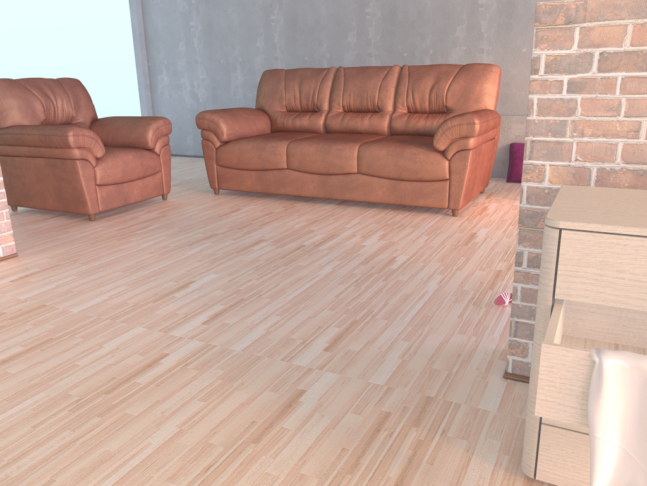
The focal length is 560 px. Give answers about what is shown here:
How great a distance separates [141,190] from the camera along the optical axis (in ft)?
13.3

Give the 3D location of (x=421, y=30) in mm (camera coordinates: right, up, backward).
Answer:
(888, 1929, -5098)

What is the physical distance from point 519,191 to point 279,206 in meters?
1.88

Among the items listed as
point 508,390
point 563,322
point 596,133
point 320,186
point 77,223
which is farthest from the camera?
point 320,186

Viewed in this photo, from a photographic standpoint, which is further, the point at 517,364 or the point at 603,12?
the point at 517,364

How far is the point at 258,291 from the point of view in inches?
95.9

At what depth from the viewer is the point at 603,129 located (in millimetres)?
1412

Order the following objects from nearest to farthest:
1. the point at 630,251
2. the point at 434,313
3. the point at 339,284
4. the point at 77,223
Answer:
the point at 630,251 → the point at 434,313 → the point at 339,284 → the point at 77,223

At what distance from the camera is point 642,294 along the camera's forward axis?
1.05 m

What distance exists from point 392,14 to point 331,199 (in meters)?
2.10

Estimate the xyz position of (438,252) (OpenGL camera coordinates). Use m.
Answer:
(0.60, -0.05, -2.91)

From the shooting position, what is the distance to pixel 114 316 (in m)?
2.20

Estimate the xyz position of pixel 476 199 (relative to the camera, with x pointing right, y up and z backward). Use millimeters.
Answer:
(1122, 318, -4119)

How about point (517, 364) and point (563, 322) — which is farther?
point (517, 364)

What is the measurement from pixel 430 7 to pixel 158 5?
3163 millimetres

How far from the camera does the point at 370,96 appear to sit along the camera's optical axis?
4.39 meters

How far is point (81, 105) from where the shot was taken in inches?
168

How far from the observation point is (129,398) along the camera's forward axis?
5.37 feet

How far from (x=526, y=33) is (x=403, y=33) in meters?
1.08

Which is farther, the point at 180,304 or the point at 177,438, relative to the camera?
the point at 180,304

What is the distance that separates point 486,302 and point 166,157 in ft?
9.32

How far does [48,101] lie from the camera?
4.01 metres

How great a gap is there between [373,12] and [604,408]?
4.97 meters
